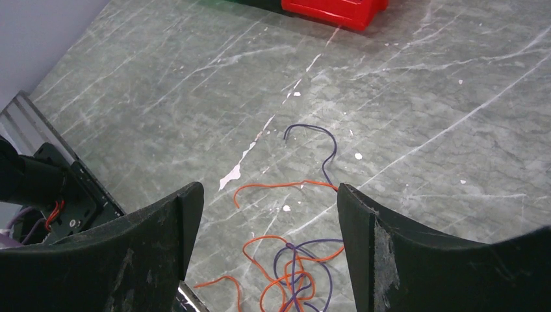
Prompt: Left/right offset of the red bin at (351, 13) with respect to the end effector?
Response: right: 3.4in

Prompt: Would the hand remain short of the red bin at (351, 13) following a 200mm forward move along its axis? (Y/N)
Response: Y

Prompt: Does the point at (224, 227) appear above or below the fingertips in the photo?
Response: below

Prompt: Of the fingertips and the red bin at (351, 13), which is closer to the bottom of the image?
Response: the fingertips

